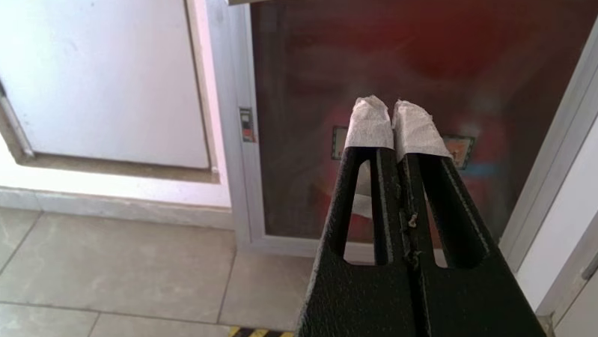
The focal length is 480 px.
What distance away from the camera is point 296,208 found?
44.62 inches

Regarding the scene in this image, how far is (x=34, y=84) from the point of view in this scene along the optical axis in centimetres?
126.1

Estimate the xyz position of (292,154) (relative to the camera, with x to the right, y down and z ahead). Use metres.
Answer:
(-0.012, -0.031, 1.016)

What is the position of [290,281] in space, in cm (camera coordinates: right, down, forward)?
(-1.9, 30.5, 135.1)

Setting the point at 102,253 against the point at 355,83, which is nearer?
the point at 355,83

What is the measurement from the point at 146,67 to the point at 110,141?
0.298 m

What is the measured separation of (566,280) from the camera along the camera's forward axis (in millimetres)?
936

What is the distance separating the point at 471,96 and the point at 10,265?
128.7 cm

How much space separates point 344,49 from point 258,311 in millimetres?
774

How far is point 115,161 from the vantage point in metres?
1.424

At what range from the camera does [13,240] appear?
1.471 metres

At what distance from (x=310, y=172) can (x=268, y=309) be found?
1.486 ft

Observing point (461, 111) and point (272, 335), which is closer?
point (461, 111)

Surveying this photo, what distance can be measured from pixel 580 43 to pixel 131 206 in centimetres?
124.6

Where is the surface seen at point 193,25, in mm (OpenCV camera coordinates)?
(-231, -317, 1080)

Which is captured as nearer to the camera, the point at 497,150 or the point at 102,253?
the point at 497,150

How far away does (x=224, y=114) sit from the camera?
37.51 inches

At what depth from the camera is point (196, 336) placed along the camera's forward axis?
1269 millimetres

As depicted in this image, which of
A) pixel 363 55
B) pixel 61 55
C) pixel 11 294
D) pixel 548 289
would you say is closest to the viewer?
pixel 363 55

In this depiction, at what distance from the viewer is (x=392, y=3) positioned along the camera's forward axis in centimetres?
74.9

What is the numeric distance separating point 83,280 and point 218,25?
2.926 feet

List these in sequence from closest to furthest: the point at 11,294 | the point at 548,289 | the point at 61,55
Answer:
the point at 548,289
the point at 61,55
the point at 11,294

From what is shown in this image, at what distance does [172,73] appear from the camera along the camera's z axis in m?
1.178
